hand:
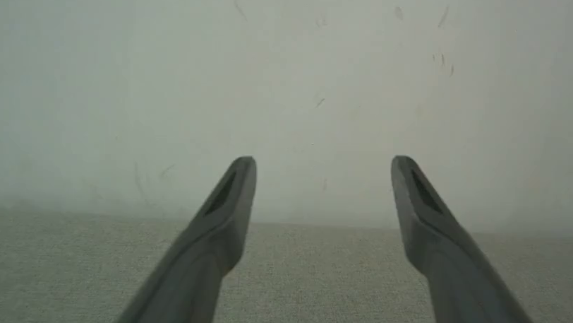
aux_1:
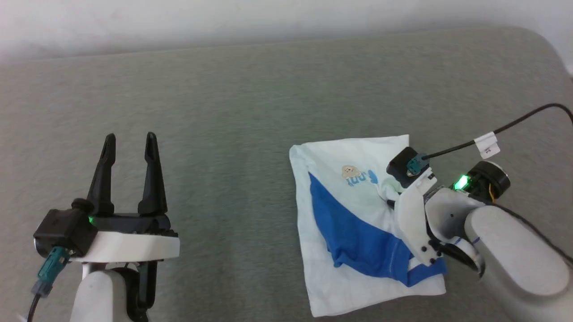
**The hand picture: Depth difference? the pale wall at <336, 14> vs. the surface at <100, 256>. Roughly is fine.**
around 8 cm

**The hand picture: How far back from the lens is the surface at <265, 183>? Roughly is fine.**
around 52 cm

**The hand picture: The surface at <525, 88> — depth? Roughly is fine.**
around 47 cm

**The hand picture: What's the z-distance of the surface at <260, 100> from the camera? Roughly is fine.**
around 47 cm

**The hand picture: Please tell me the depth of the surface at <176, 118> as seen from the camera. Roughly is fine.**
around 47 cm

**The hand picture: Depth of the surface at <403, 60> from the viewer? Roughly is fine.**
around 45 cm

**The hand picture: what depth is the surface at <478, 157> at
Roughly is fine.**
around 52 cm

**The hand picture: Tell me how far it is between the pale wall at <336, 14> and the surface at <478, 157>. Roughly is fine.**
around 32 cm

